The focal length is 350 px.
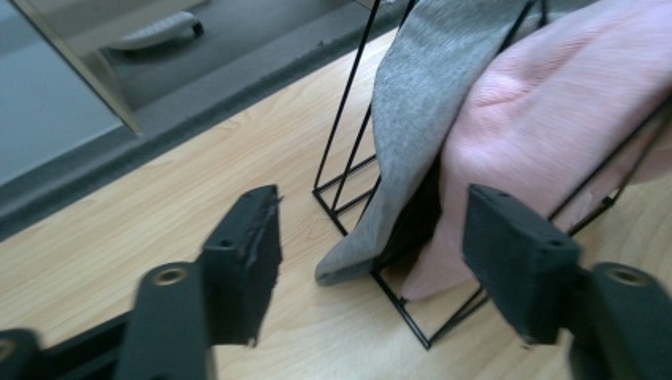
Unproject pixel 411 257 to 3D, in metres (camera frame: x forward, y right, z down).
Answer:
(0.270, 0.059, 0.053)

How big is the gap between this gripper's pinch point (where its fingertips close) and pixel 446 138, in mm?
59

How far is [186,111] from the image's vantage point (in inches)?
51.95

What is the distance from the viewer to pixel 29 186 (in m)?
1.165

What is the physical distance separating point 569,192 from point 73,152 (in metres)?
1.469

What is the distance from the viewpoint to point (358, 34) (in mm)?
1459

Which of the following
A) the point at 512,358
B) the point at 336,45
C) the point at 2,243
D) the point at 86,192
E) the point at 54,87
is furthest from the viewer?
the point at 336,45

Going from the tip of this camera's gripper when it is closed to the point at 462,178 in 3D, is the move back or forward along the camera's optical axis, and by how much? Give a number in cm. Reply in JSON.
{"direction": "forward", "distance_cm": 2.5}

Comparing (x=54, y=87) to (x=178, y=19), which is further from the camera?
(x=178, y=19)

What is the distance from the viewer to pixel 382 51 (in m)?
0.422

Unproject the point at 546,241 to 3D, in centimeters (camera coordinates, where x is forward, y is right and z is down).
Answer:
(6.9, 4.2, 1.0)

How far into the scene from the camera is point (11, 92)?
0.985 meters

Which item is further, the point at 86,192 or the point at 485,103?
the point at 86,192

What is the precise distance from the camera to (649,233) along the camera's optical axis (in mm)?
256

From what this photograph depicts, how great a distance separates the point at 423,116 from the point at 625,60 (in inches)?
2.60

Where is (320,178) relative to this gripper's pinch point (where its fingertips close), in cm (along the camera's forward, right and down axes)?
(21.1, -2.4, -1.9)

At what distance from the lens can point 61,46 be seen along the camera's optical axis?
993mm

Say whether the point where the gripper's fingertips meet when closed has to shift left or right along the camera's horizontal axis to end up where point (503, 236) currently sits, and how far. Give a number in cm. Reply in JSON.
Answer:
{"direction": "right", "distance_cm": 2.9}

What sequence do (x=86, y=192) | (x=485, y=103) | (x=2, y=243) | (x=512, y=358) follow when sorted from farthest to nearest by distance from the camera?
1. (x=86, y=192)
2. (x=2, y=243)
3. (x=512, y=358)
4. (x=485, y=103)

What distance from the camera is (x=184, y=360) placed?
0.048 m

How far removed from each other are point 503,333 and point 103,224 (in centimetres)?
35.8

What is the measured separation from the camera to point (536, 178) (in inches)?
4.61

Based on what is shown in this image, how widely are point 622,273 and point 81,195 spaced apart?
1.417 m

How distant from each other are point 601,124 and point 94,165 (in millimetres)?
1462

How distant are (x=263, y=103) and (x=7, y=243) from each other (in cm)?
28.8

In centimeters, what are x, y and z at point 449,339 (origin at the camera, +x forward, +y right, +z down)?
(23.4, 7.7, 10.2)

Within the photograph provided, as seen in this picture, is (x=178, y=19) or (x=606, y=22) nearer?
(x=606, y=22)
